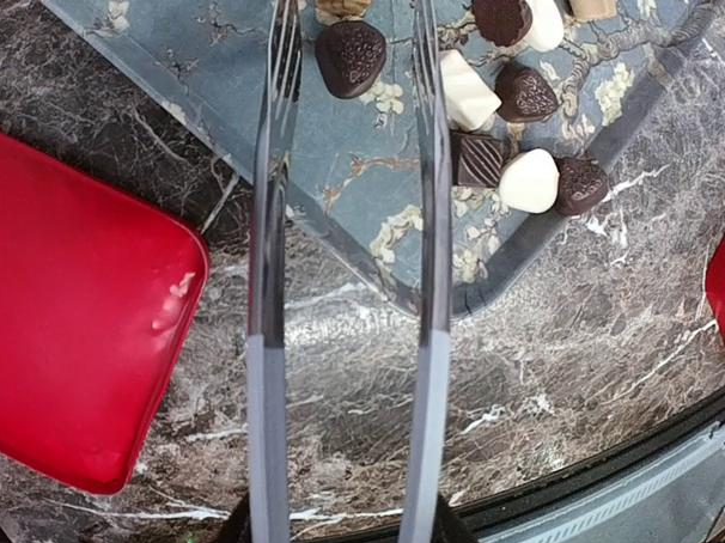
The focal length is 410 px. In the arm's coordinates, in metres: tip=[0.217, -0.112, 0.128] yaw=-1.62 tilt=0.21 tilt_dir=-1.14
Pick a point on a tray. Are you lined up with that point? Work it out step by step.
Tray: at (194, 53)
Spot straight below the gripper: (293, 326)
Gap right in the picture: about -0.037 m
Gap up in the picture: about 0.130 m
Picture right, in the arm's axes = (cos(yaw), sin(yaw)) = (cos(-1.62), sin(-1.62)) = (-0.049, -0.999)
Picture up, in the arm's axes = (-sin(yaw), cos(yaw)) = (0.999, -0.049)
Move = gap right * picture right + gap up * picture up = -0.037 * (-0.049, -0.999) + 0.130 * (0.999, -0.049) = (0.132, 0.031) m
Target = tip + move = (0.217, -0.112) + (0.132, 0.031) = (0.349, -0.081) m
Length of the move = sqrt(0.132^2 + 0.031^2) = 0.136 m
Lined up (within 0.02 m)? 0.136 >= 0.02, so no
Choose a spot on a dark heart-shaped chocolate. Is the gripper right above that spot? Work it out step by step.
Dark heart-shaped chocolate: at (351, 48)
Spot straight below the gripper: (293, 326)
Gap right in the picture: about 0.026 m
Gap up in the picture: about 0.124 m
Picture right, in the arm's axes = (cos(yaw), sin(yaw)) = (cos(-1.62), sin(-1.62)) = (-0.049, -0.999)
Picture up, in the arm's axes = (-sin(yaw), cos(yaw)) = (0.999, -0.049)
Move = gap right * picture right + gap up * picture up = 0.026 * (-0.049, -0.999) + 0.124 * (0.999, -0.049) = (0.123, -0.032) m
Target = tip + move = (0.217, -0.112) + (0.123, -0.032) = (0.340, -0.144) m
Length of the move = sqrt(0.123^2 + (-0.032)^2) = 0.127 m
Lined up (within 0.02 m)? 0.127 >= 0.02, so no
